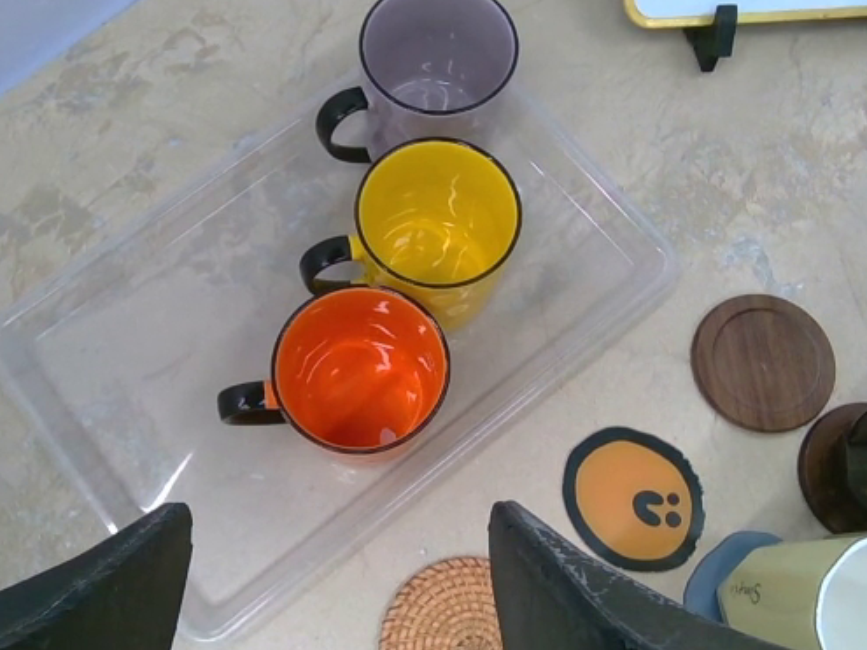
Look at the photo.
**Measuring distance in pixels from the image's bottom edge, which of the mauve-grey mug at (x=440, y=42) or the yellow mug at (x=440, y=212) is farther? Return JSON.**
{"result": "the mauve-grey mug"}

**If I rotate the picture 90 degrees clockwise, is the gripper above or below the mauve-grey mug at (x=440, y=42)? Return JSON.**
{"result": "above"}

**If the image gets a direction arrow showing which way the mauve-grey mug at (x=440, y=42) must move to reach the gripper, does it point right or left? Return JSON.**
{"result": "left"}

